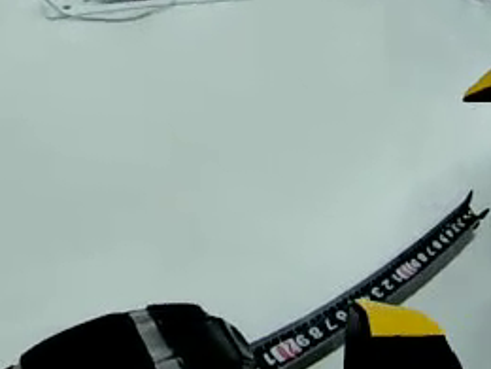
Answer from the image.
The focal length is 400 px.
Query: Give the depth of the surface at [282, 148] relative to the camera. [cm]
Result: 31.8 cm
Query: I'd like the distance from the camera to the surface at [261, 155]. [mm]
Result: 306 mm
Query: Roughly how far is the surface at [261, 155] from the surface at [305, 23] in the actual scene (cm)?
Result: 30.7 cm
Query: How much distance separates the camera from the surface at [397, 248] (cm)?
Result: 26.9 cm
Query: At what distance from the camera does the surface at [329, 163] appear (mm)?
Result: 317 mm
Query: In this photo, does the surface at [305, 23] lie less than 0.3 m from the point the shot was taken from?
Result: No
